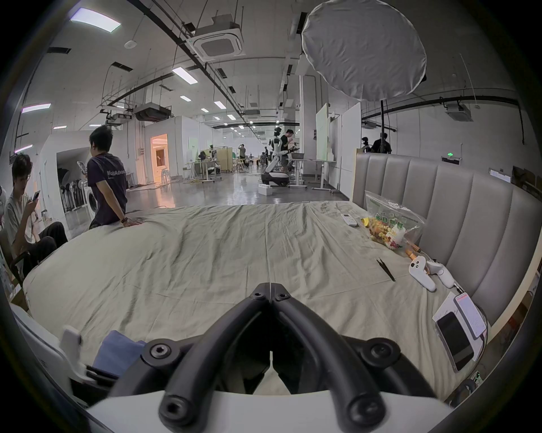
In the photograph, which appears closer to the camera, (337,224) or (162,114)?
(337,224)

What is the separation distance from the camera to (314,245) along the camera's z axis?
55.4cm

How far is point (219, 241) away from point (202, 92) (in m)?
7.780

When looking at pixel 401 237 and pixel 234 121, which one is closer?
pixel 401 237

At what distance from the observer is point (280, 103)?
6.144 meters

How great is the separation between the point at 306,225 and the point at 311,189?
3.252m

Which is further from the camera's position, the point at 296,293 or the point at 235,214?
the point at 235,214

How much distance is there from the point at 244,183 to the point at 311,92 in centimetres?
424.2

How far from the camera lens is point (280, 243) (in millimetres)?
576

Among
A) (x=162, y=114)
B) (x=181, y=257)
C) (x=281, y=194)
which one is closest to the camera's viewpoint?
(x=181, y=257)

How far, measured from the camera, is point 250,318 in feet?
0.229

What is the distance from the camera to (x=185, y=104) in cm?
560.3

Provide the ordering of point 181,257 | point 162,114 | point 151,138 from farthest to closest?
point 151,138 → point 162,114 → point 181,257

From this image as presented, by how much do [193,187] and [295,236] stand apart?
4.819 metres

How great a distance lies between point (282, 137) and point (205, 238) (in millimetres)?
3833

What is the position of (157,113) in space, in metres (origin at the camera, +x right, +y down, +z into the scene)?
(-4.771, -4.360, 4.679)

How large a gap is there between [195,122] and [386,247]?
844.1cm

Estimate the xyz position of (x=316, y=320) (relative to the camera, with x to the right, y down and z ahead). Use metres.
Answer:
(0.021, 0.050, 0.064)

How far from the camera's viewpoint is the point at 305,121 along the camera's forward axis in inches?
198.41

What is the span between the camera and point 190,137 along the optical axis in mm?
6205

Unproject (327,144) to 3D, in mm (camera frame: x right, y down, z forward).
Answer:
(1337, -1714, 3391)

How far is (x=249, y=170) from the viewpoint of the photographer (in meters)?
6.656

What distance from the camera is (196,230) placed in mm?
675
